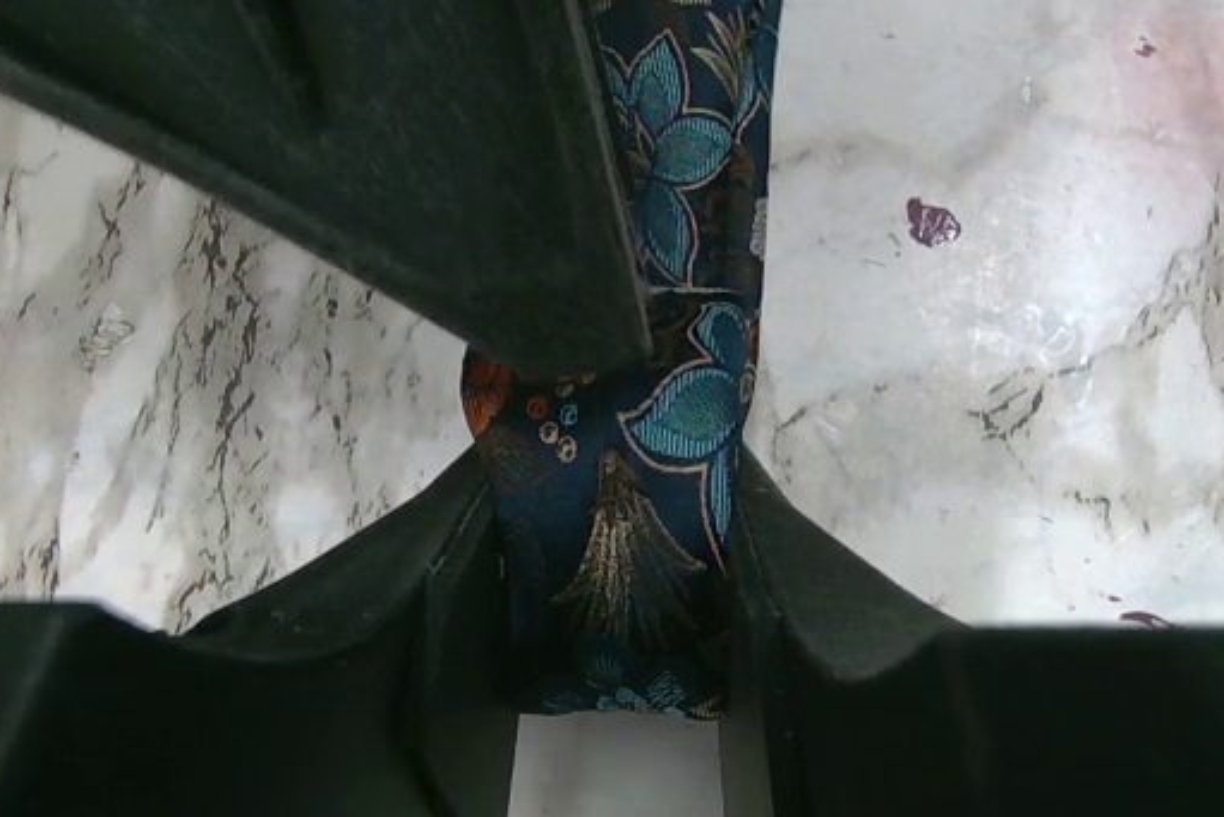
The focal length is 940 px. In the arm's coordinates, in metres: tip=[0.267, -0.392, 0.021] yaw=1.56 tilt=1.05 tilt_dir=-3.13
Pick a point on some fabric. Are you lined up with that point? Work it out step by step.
Fabric: at (609, 468)
Going straight down, the gripper lands at: (620, 455)
Offset right in the image ≈ 0.003 m
Offset up in the image ≈ -0.004 m
Image right, in the arm's axes = (cos(yaw), sin(yaw)) = (cos(1.56), sin(1.56)) = (0.011, 1.000)
Image up, in the arm's axes = (-sin(yaw), cos(yaw)) = (-1.000, 0.011)
Move = offset right × image right + offset up × image up = 0.003 × (0.011, 1.000) + (-0.004) × (-1.000, 0.011) = (0.004, 0.003) m
Target = tip + move = (0.267, -0.392) + (0.004, 0.003) = (0.271, -0.389) m
Length of the move = √(0.004² + 0.003²) = 0.005 m
Lined up (within 0.02 m)? 0.005 < 0.02, so yes
